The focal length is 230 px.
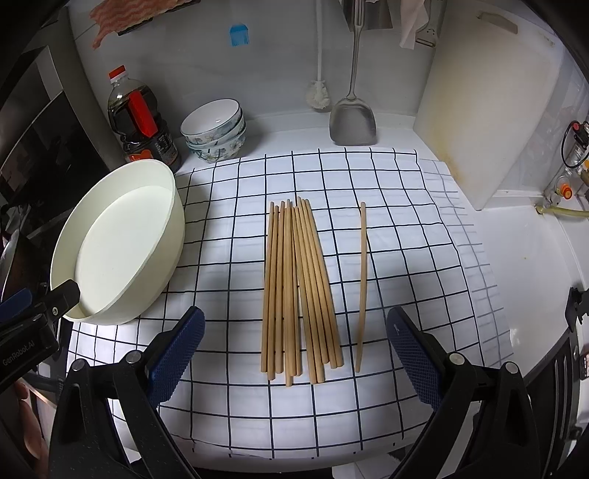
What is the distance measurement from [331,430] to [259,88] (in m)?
0.553

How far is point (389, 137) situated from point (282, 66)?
27.7cm

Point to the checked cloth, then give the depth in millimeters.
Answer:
(398, 280), 272 millimeters

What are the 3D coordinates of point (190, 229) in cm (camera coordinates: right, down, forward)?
(-16.2, -3.4, 32.4)

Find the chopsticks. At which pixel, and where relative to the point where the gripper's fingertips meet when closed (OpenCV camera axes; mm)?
(295, 291), offset (-2, 11, 139)

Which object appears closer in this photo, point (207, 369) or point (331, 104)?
point (207, 369)

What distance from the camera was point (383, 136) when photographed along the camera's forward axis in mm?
434

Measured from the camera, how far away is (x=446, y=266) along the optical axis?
0.273m

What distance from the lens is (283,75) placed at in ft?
1.122

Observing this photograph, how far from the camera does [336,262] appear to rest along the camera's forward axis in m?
0.288

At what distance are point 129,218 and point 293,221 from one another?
28.8 centimetres

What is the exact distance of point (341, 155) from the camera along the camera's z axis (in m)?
0.365

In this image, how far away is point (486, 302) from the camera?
242 millimetres

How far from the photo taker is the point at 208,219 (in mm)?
329

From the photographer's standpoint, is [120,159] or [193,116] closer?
[193,116]

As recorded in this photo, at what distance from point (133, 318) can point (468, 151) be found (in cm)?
61.7

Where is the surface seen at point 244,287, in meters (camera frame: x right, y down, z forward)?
(-0.064, 0.045, 0.276)

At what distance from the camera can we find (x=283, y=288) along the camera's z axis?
0.272m
